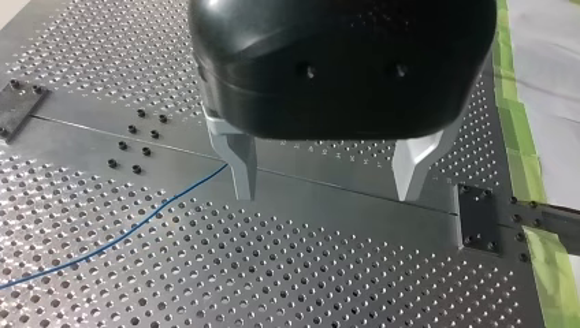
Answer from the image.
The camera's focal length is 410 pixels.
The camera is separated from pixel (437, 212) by 550 mm.
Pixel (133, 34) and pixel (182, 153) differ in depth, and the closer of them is pixel (182, 153).
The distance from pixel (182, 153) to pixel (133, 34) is 255 mm.
